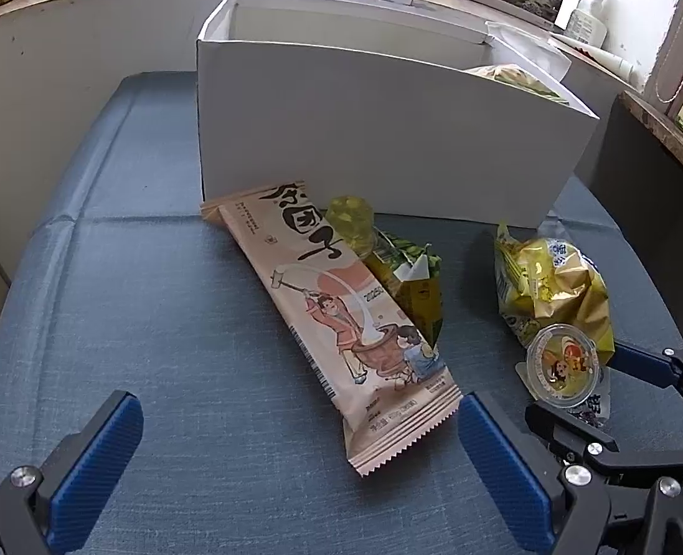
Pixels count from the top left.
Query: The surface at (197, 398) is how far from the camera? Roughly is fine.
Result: around 17 centimeters
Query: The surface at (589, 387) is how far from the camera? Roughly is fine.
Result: around 18 centimeters
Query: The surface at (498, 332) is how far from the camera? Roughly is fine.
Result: around 23 centimeters
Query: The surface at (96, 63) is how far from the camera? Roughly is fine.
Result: around 37 centimeters
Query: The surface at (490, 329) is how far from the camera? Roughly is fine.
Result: around 23 centimeters
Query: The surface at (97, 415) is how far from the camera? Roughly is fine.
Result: around 8 centimeters
